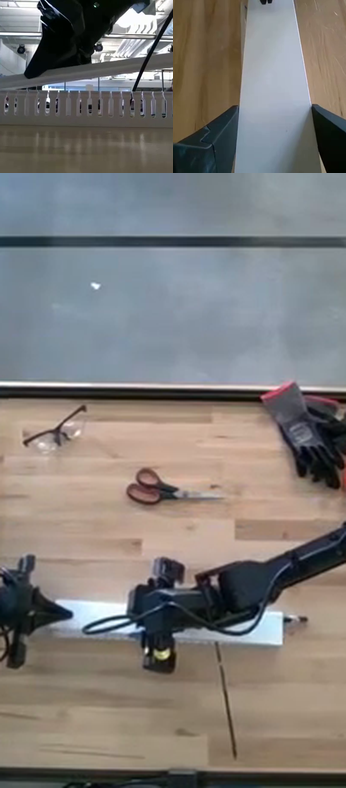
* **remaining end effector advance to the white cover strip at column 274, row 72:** 1.8 cm.
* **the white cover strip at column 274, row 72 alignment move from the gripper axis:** 0.1 cm left; 2.5 cm up.
